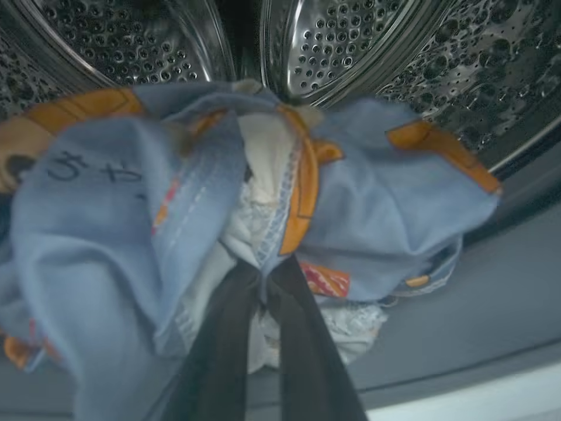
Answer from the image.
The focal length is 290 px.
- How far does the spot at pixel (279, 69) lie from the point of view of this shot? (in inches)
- 14.7 in
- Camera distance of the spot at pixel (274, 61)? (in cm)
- 36.4 cm
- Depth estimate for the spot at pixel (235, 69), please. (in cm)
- 36.7 cm
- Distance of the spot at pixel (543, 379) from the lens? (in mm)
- 168 mm
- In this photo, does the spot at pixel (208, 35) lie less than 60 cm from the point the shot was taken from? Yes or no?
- yes
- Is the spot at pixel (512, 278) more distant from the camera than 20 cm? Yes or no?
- no
